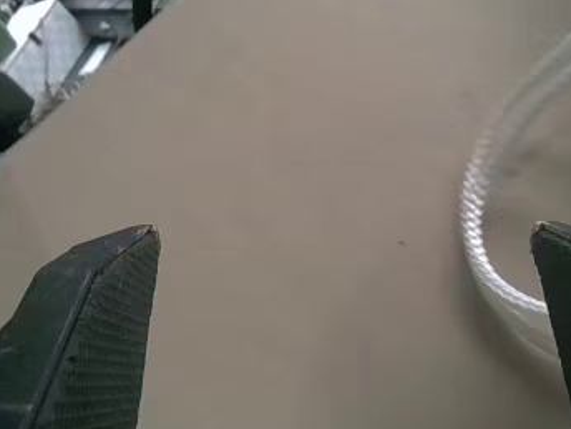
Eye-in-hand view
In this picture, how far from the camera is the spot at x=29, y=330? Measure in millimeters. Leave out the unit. 68
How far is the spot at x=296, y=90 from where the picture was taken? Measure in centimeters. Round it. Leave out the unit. 20
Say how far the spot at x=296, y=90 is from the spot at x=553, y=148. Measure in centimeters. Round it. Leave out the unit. 8
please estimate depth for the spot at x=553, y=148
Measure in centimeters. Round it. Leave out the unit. 13
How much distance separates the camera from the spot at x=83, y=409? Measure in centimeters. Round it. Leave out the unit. 7
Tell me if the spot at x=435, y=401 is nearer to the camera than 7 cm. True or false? false
